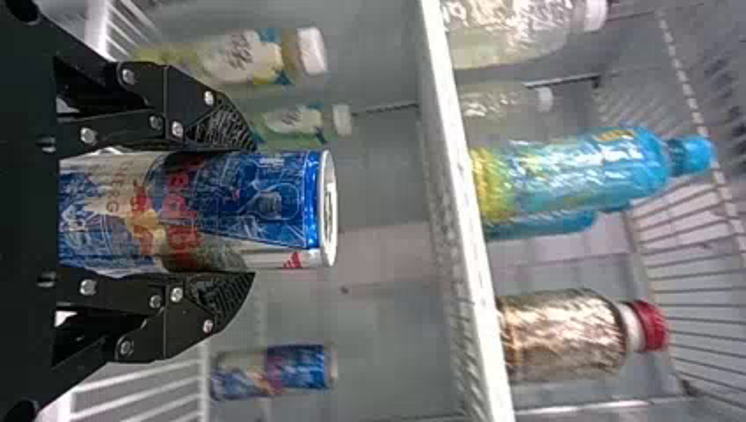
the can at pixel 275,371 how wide 48 mm
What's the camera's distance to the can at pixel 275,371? 400 mm
